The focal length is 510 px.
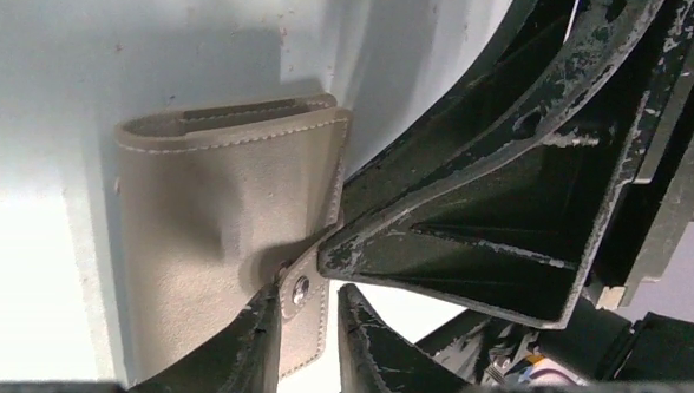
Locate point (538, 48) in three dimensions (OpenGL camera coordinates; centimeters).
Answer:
(6.2, 4.8, -17.2)

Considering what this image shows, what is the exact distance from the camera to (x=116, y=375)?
0.517 ft

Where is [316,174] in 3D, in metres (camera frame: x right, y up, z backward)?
(-0.010, 0.007, -0.162)

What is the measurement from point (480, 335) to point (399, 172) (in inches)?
9.15

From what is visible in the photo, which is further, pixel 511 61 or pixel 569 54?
pixel 511 61

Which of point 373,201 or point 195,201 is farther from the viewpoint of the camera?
point 373,201

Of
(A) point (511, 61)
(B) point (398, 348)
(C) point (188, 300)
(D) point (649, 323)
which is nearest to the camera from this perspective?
(B) point (398, 348)

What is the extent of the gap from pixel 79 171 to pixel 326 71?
3.37 inches

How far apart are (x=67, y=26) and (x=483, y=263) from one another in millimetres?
134

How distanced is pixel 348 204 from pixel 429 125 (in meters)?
0.041

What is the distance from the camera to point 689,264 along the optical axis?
66.0 cm

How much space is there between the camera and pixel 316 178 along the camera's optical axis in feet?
0.535

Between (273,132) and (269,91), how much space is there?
0.021 m

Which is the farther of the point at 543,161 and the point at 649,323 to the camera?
the point at 649,323

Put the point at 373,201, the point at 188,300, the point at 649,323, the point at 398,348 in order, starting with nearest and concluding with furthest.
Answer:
the point at 398,348, the point at 188,300, the point at 373,201, the point at 649,323

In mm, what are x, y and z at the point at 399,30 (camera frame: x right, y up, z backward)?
(19, 61, -193)

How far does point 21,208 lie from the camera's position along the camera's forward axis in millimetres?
119

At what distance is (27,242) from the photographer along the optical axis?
123mm

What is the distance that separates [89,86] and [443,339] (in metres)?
0.280

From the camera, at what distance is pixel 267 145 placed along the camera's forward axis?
145 mm

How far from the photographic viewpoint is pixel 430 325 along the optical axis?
31.6 centimetres

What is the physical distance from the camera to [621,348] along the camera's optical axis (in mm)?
401

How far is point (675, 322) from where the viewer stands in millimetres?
393
